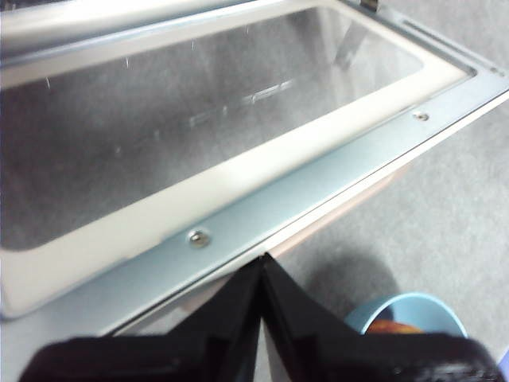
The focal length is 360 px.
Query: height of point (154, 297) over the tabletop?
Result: Roughly 0.13 metres
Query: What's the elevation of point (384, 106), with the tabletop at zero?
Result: Roughly 0.11 metres
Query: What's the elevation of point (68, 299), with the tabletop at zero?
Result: Roughly 0.12 metres
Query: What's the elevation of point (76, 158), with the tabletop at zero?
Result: Roughly 0.08 metres
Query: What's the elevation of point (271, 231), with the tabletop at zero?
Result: Roughly 0.13 metres
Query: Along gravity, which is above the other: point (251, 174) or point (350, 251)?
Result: Point (251, 174)
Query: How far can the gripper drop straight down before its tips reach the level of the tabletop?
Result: Roughly 0.13 metres
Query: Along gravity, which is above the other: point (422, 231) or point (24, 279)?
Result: Point (24, 279)
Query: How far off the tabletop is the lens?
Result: Roughly 0.25 metres
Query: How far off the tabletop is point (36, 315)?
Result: Roughly 0.12 metres
